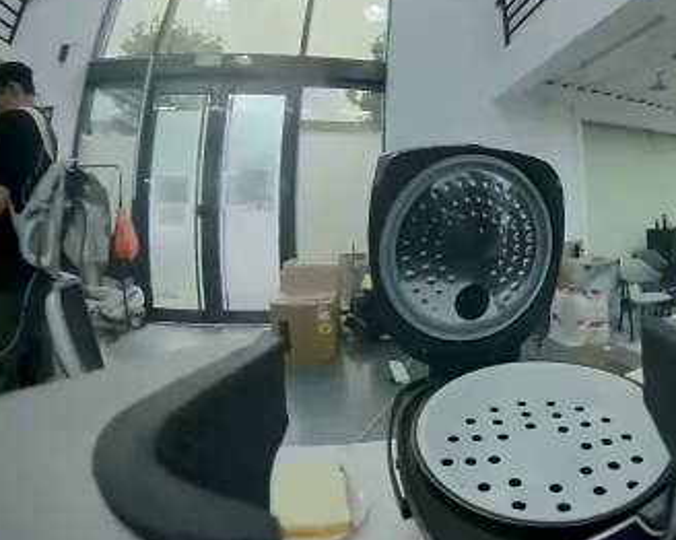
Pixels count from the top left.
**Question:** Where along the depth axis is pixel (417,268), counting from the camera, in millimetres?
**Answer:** 366 millimetres.

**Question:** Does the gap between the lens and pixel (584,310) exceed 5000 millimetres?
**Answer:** No.

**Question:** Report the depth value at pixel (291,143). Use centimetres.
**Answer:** 312 centimetres.

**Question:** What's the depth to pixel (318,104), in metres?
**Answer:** 3.04 metres.

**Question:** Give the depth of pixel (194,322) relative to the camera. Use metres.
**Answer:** 3.48 metres.

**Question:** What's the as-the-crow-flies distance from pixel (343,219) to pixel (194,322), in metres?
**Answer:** 1.88 metres.

